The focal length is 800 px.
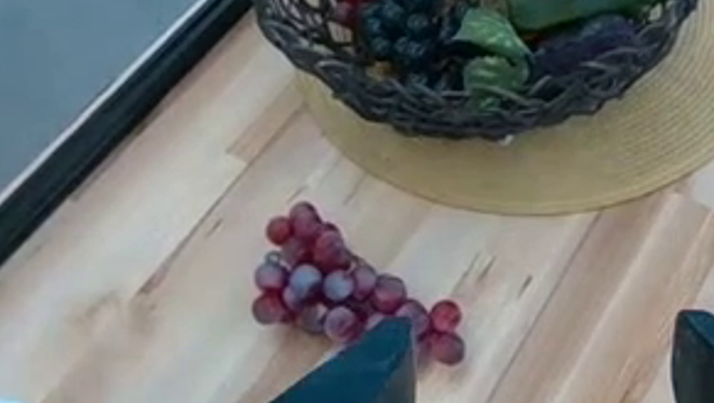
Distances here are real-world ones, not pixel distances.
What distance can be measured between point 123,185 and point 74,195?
34 millimetres

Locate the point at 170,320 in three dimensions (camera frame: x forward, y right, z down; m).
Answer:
(0.515, -0.114, 0.074)

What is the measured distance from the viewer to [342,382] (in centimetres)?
8.4

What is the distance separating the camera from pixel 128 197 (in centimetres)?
57.1

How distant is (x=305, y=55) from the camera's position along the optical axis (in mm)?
485

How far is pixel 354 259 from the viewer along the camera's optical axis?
480 mm

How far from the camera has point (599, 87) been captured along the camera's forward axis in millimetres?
458

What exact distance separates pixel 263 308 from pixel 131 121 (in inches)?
8.11

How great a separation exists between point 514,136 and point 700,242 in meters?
0.143

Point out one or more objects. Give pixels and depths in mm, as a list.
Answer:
- tan mat [707,82]: 533 mm

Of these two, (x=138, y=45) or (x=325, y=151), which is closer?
(x=325, y=151)

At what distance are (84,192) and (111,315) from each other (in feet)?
0.333

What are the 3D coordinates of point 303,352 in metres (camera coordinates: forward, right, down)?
(0.486, -0.031, 0.091)

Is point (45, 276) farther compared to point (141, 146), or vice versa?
point (141, 146)

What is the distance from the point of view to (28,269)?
55.5 centimetres

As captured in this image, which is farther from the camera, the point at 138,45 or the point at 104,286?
the point at 138,45

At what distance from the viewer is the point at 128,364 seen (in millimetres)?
505

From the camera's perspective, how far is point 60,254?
55.6cm
